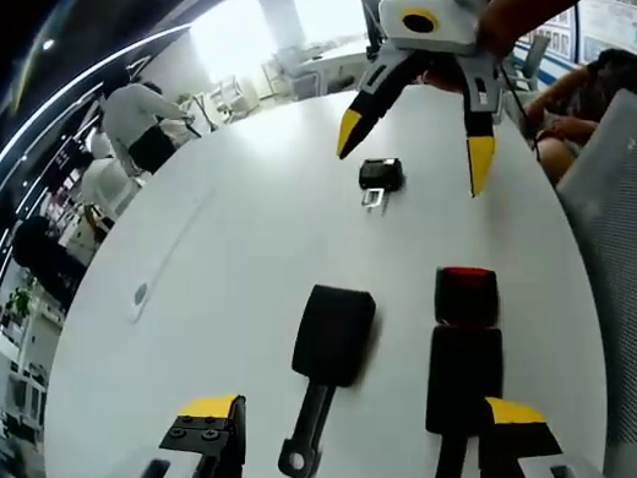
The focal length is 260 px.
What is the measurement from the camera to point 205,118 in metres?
2.904

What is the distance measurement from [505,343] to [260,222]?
0.314m

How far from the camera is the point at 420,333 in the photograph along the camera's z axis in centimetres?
18.1

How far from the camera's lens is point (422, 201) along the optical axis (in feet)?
0.910

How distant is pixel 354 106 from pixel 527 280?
226mm

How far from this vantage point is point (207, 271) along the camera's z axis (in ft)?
1.055

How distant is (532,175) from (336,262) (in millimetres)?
287

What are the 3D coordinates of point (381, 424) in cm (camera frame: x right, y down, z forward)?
(4.1, 13.0, 14.5)

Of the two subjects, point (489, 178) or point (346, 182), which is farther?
point (346, 182)

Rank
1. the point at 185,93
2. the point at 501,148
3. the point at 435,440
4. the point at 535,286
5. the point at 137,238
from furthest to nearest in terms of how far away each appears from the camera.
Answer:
the point at 185,93, the point at 137,238, the point at 501,148, the point at 535,286, the point at 435,440

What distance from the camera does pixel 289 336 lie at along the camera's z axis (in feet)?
0.718

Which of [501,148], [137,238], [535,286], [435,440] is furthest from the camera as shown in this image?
[137,238]

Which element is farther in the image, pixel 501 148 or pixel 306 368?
pixel 501 148

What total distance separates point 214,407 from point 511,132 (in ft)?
1.691

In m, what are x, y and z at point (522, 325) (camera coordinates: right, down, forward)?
(0.162, 0.065, 0.152)

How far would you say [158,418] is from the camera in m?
0.200

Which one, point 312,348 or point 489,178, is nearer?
point 312,348

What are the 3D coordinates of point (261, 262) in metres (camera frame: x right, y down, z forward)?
(-0.066, 0.026, 0.294)

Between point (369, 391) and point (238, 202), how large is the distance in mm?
341

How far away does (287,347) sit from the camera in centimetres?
21.2

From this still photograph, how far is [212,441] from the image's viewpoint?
60 millimetres

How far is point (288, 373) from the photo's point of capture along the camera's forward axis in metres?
0.196

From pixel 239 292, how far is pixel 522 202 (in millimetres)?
340
